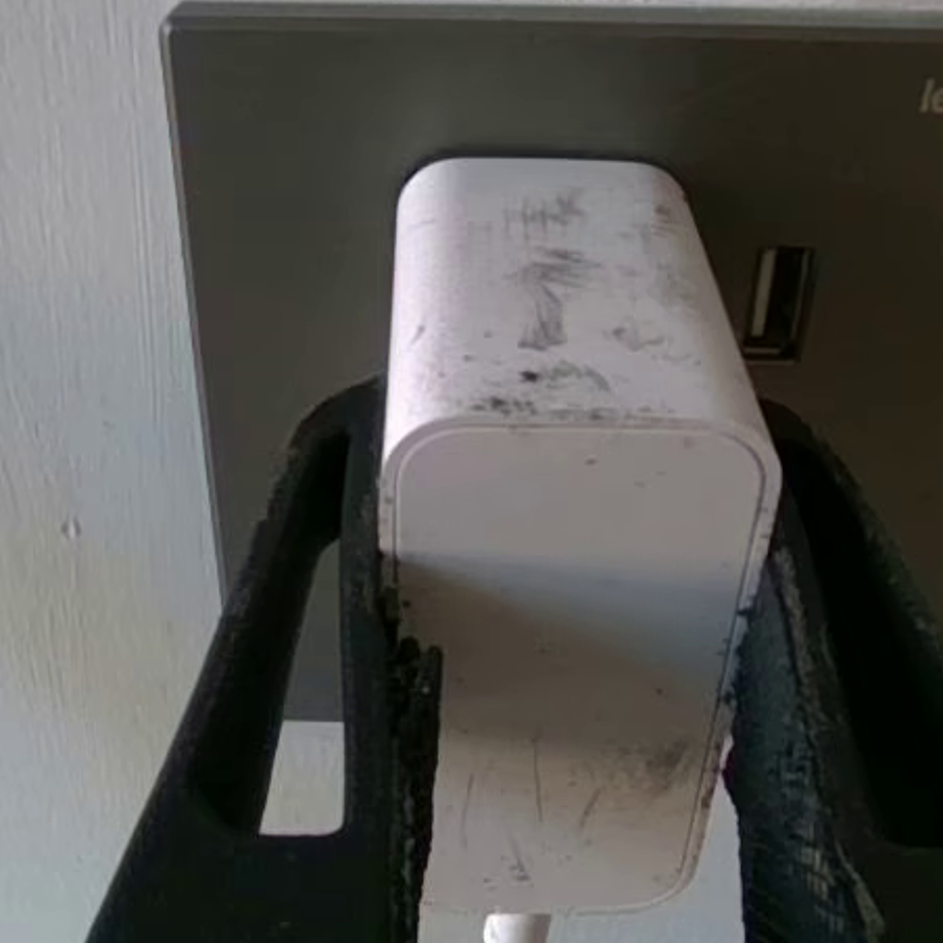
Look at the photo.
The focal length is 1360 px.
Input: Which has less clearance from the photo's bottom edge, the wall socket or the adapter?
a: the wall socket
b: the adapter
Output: b
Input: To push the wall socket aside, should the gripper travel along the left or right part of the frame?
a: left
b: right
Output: b
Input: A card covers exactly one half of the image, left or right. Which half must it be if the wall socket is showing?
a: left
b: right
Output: a
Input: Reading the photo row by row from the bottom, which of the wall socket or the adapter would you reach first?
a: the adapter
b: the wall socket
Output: a
